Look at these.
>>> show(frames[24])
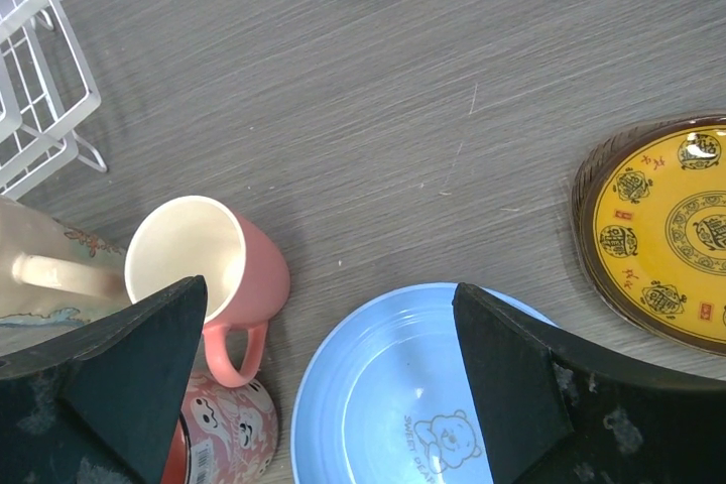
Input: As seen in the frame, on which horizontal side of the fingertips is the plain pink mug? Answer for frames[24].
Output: Left.
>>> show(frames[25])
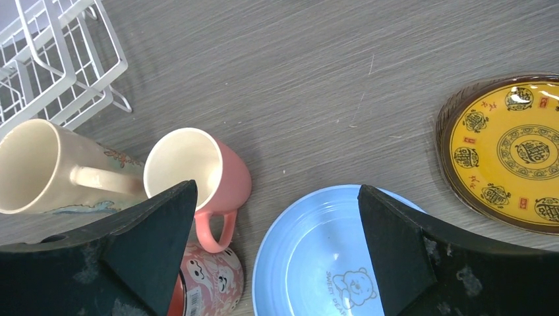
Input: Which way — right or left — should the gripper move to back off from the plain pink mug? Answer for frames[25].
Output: Right.
